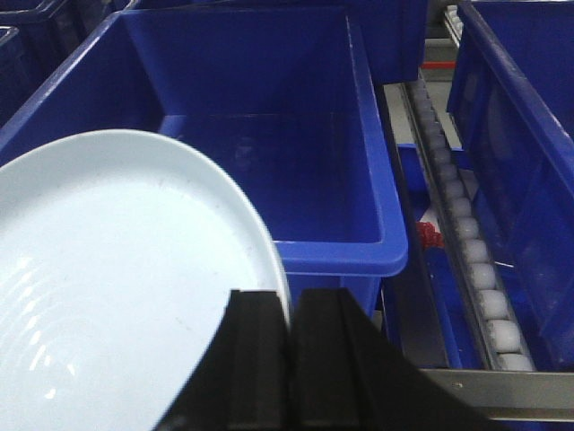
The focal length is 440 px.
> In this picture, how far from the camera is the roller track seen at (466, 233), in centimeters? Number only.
40.0
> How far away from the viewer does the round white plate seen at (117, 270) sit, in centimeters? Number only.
16.2
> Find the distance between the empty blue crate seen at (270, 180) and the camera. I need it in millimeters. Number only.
582
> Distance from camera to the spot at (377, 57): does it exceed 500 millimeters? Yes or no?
yes
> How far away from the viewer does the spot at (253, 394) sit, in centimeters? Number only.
7.7
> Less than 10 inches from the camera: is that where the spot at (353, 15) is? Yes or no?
no
